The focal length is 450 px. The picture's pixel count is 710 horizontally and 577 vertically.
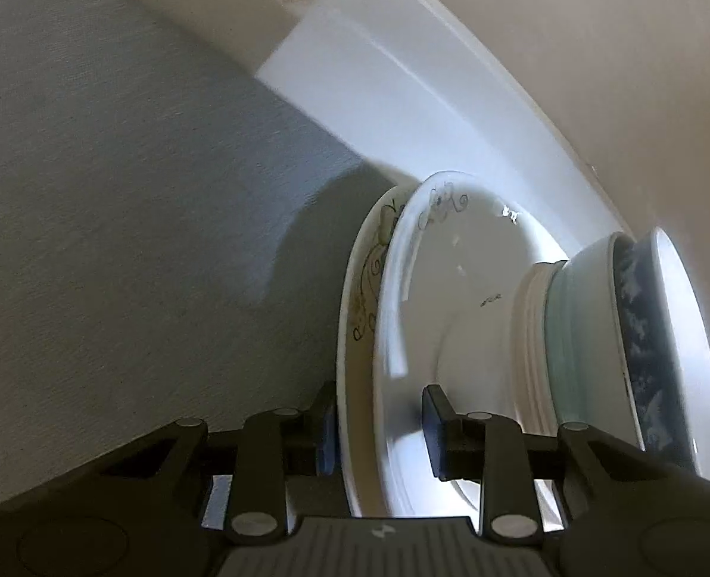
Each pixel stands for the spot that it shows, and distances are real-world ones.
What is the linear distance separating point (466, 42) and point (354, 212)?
0.181 metres

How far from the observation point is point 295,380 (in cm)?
14.0

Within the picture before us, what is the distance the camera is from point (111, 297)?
0.109 meters

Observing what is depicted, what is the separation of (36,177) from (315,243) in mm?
101

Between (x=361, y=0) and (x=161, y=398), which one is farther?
(x=361, y=0)

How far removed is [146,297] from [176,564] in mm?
82

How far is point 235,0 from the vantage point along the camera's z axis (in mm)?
151

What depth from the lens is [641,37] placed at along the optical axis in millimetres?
235

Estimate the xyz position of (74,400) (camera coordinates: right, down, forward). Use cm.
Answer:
(-7.2, 2.8, 9.4)

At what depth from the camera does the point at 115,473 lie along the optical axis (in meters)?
0.073

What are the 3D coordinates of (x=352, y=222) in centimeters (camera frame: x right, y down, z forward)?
(-0.1, -2.7, 18.2)

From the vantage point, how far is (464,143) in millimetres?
290

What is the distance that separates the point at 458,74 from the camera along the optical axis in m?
0.289

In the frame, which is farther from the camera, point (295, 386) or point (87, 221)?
point (295, 386)

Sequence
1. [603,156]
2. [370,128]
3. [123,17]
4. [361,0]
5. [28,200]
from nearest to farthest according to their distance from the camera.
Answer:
1. [28,200]
2. [123,17]
3. [370,128]
4. [361,0]
5. [603,156]

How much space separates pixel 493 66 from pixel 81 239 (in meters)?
0.287

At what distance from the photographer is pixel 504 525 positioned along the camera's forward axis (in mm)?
59

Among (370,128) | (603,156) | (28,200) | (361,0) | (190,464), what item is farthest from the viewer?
(603,156)

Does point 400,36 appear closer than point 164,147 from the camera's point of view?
No

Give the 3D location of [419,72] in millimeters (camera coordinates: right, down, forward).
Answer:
(43, -152, 285)

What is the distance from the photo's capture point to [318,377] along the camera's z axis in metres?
0.146

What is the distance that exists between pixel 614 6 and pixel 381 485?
1.063 feet
